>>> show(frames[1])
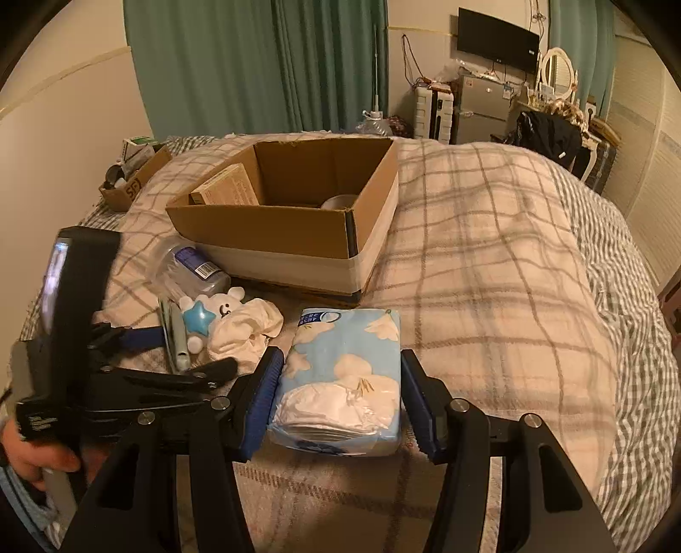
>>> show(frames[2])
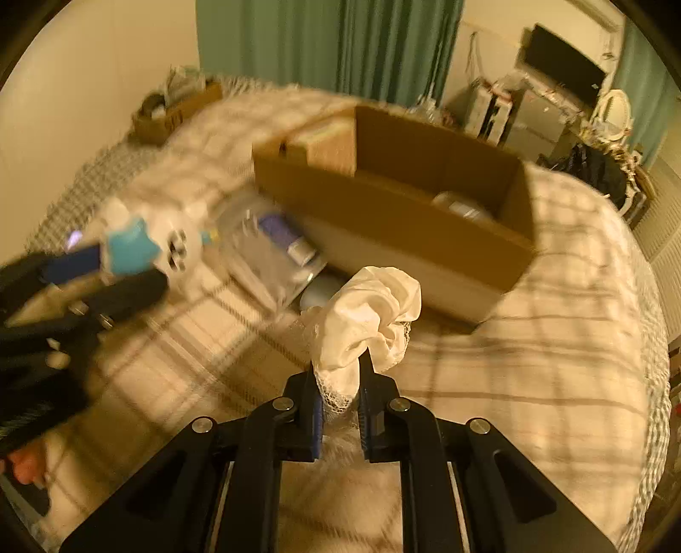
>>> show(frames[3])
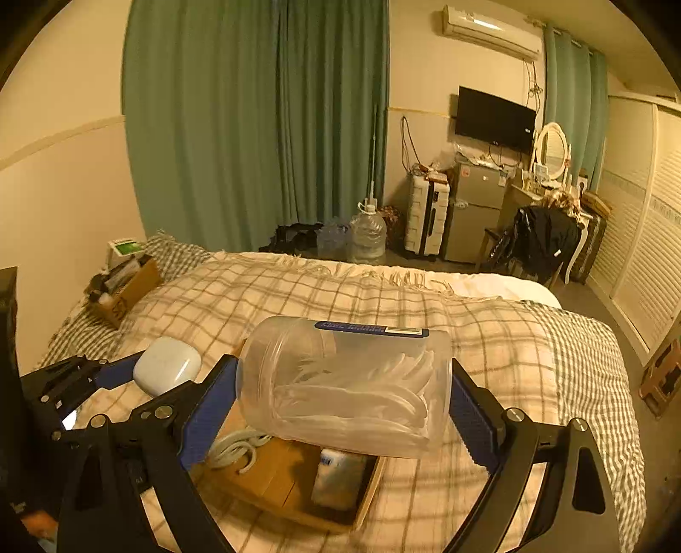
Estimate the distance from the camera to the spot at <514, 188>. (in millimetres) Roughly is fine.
About 1702 mm from the camera.

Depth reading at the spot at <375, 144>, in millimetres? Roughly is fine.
About 2009 mm from the camera.

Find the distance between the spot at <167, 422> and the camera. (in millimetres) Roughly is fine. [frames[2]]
That's 113 mm.

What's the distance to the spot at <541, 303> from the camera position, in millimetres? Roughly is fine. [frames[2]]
Its depth is about 206 mm.

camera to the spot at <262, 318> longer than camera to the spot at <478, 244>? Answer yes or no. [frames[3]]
No.

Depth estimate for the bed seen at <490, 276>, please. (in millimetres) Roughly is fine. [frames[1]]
I'd estimate 193 mm.

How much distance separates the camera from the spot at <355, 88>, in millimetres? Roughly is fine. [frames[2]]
I'd say 1871 mm.

